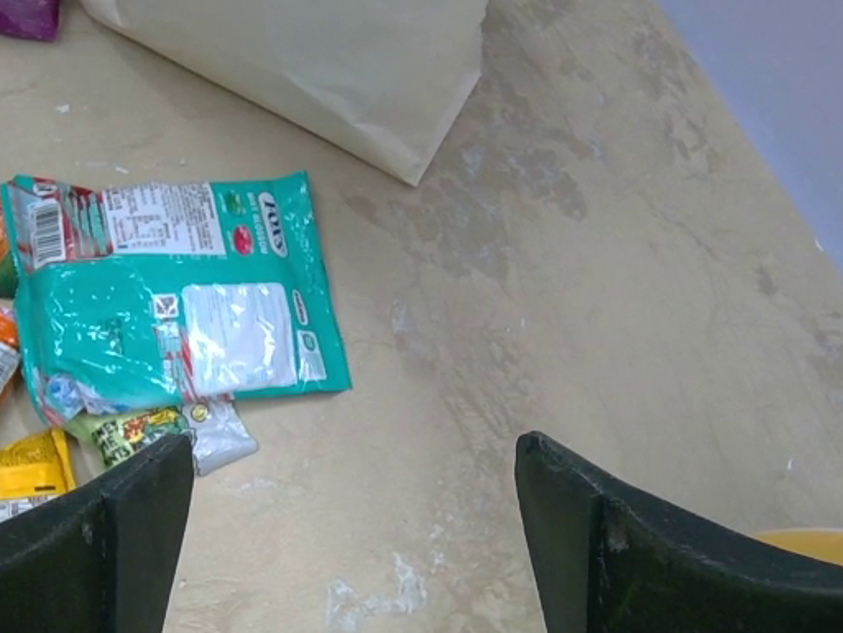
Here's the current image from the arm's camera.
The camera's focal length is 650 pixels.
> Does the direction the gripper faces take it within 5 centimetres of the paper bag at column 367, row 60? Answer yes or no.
yes
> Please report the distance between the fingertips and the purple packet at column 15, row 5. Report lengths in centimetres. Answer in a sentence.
The purple packet at column 15, row 5 is located 39.3 centimetres from the end effector's fingertips.
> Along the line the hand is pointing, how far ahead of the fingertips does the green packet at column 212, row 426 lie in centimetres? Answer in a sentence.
The green packet at column 212, row 426 lies ahead of the gripper tips, along the gripper axis, by 11.8 centimetres.
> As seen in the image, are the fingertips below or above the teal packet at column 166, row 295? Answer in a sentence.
In the image, the fingertips are below the teal packet at column 166, row 295.
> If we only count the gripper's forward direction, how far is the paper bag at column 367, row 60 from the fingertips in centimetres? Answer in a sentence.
The gripper's remaining advance to be level with the paper bag at column 367, row 60 is 26.9 centimetres.
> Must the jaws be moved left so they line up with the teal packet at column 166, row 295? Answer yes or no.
yes
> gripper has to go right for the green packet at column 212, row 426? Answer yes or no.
no
